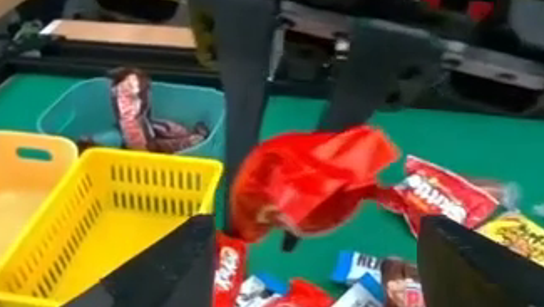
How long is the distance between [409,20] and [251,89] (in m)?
0.060

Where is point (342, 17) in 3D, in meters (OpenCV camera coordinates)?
(0.025, -0.048, 0.193)

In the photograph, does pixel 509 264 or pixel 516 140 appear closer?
pixel 509 264

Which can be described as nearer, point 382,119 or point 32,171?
point 32,171

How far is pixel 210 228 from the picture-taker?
97mm

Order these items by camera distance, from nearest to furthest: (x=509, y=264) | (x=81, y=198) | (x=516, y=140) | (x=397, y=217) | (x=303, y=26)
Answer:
(x=509, y=264) < (x=303, y=26) < (x=81, y=198) < (x=397, y=217) < (x=516, y=140)

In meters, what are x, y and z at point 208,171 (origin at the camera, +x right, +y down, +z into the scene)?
(-0.049, 0.014, 0.414)

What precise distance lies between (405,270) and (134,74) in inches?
10.84

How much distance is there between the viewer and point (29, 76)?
2.129 feet

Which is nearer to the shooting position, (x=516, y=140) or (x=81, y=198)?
(x=81, y=198)

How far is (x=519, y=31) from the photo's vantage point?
6.75 inches

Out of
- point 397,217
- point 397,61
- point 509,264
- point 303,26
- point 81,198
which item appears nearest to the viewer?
point 509,264

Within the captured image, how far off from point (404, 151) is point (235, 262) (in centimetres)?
22.7

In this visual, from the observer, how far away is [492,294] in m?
0.076

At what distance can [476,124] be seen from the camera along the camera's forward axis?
0.570 meters

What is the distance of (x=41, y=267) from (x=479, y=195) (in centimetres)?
33.7

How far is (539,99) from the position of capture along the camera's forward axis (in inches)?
8.03

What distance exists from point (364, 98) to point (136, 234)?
0.293 metres

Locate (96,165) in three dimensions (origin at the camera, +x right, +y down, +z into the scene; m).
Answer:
(-0.140, 0.009, 0.425)

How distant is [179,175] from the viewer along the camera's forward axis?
420mm

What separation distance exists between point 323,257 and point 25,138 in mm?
260

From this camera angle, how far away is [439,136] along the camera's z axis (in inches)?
21.69

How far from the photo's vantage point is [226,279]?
36.5 cm
